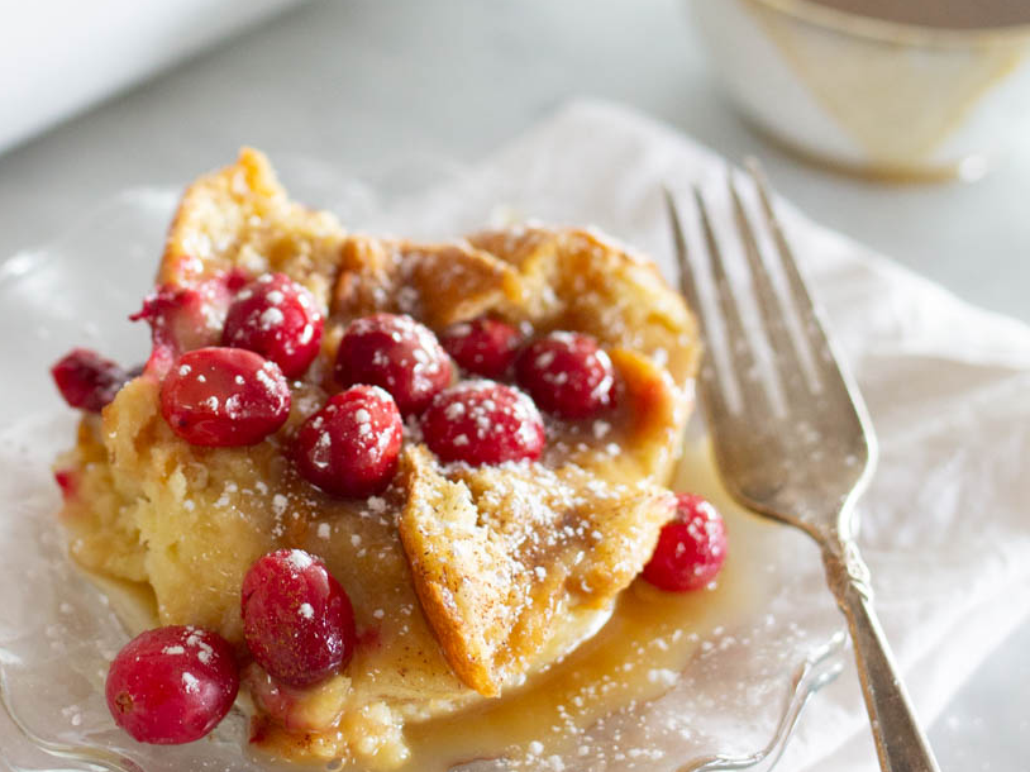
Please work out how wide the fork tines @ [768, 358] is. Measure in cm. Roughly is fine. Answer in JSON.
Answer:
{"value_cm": 2}
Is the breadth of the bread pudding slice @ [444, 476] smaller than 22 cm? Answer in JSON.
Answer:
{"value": true}
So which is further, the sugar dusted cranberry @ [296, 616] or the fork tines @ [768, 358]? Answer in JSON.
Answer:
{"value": "fork tines"}
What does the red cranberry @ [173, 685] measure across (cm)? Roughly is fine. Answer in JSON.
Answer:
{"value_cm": 2}
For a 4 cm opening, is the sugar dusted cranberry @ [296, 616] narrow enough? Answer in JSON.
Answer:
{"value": true}
